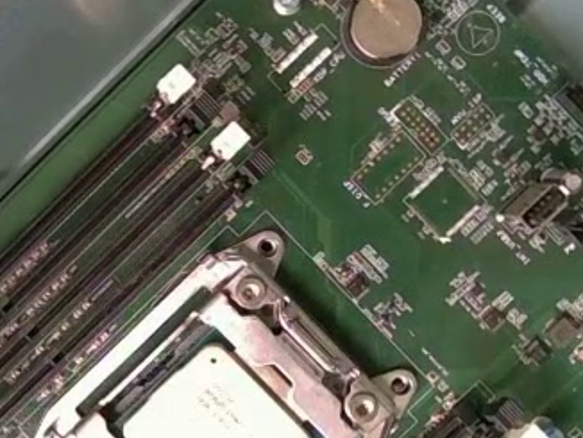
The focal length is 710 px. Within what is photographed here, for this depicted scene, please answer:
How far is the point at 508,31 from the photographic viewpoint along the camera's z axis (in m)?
0.211

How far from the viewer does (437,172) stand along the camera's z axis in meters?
0.210

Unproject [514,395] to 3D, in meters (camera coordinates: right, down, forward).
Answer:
(0.064, 0.052, 0.216)

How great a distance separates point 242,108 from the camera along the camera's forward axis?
203 millimetres

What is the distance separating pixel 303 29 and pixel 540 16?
0.076 meters

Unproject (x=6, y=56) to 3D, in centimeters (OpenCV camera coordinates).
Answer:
(-5.1, -2.9, 12.1)

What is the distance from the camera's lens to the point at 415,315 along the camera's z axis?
0.211 m

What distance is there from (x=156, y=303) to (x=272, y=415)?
46 millimetres

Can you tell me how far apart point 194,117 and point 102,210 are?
0.038 metres

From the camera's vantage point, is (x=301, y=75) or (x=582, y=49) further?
(x=582, y=49)

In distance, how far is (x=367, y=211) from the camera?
20.8 cm

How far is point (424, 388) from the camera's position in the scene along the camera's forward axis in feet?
0.698

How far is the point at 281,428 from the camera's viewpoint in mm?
200

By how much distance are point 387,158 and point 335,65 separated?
0.100 ft

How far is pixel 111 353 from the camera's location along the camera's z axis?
7.85 inches

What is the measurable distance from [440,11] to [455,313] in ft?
0.285

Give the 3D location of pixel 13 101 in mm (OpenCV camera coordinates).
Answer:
(-59, -25, 144)

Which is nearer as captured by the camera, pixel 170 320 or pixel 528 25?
pixel 170 320

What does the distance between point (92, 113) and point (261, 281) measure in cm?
6.8

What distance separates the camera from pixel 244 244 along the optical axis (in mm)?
203

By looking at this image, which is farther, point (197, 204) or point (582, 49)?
point (582, 49)
